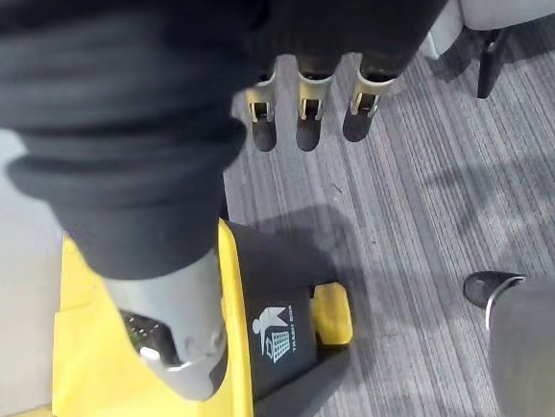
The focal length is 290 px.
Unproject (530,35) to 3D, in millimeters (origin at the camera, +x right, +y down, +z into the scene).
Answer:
(481, -329, 558)

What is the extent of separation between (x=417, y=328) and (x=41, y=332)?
0.624m

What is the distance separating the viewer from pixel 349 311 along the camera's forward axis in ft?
1.972

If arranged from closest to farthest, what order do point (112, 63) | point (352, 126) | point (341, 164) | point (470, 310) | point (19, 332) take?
point (112, 63) < point (352, 126) < point (19, 332) < point (470, 310) < point (341, 164)

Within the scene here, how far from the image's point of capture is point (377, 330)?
22.42 inches

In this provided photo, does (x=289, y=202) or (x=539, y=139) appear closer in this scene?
(x=539, y=139)

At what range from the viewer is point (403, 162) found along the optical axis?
621mm

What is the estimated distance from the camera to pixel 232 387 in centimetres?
24.8

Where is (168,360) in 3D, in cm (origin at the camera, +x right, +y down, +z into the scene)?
(-2.8, 4.0, 7.4)

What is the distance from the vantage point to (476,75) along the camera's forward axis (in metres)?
0.590

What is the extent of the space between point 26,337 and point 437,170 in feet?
2.458

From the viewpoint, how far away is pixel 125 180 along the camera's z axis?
0.049m

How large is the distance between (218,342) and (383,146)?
645mm

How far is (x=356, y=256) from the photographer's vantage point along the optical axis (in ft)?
2.046

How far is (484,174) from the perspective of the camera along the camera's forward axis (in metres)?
0.546

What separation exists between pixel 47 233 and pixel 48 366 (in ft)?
0.677

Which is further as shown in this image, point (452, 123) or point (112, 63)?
point (452, 123)

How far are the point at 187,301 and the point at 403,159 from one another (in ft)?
2.097

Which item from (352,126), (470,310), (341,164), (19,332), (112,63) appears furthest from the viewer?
(341,164)

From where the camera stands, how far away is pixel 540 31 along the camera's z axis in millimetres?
553

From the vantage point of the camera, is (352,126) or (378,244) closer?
(352,126)

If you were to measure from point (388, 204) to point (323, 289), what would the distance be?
22.8 centimetres

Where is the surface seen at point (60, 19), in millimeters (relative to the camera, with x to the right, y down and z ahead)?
(-28, -24, 37)
